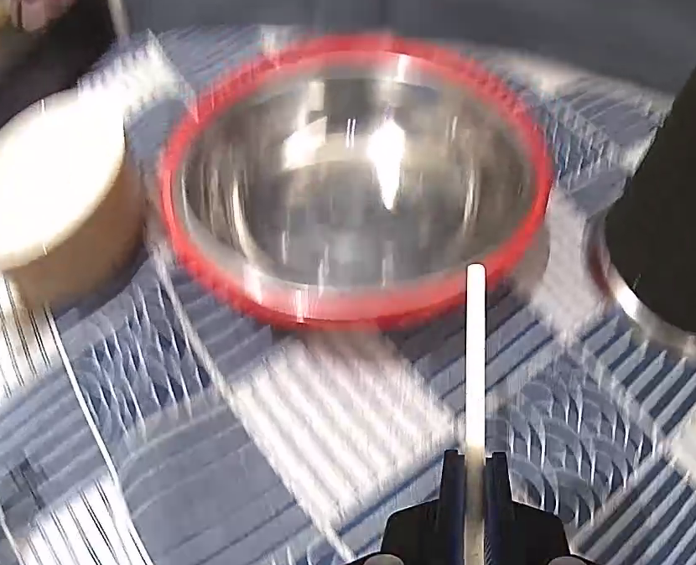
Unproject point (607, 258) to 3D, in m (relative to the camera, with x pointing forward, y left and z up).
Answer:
(0.265, -0.145, 0.016)

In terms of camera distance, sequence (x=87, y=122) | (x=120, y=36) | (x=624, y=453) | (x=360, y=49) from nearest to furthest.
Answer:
(x=624, y=453), (x=87, y=122), (x=360, y=49), (x=120, y=36)

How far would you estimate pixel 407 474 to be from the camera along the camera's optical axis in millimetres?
215

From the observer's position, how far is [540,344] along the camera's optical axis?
0.246m

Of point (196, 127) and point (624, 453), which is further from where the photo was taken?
point (196, 127)

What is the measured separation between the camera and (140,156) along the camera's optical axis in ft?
1.069

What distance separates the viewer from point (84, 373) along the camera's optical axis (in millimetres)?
245

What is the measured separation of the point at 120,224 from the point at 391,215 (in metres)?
0.143

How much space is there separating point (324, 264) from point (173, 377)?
3.72 inches

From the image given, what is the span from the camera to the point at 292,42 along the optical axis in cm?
38.9

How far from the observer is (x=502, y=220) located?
0.228 metres

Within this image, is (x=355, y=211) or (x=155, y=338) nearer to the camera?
(x=155, y=338)

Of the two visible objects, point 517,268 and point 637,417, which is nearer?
point 637,417

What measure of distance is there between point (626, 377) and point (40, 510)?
31.1 centimetres

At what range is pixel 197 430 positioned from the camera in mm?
228

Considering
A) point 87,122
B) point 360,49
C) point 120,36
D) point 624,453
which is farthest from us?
point 120,36

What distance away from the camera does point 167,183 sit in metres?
0.236

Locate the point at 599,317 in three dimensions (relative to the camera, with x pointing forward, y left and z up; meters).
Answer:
(0.254, -0.135, -0.017)

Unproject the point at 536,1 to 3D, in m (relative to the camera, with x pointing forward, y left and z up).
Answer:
(0.324, -0.125, 0.214)

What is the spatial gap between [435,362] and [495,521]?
158 mm

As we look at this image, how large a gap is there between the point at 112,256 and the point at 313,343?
0.378 feet

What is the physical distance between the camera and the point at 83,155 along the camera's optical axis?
0.235 m

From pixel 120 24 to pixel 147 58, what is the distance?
0.061m
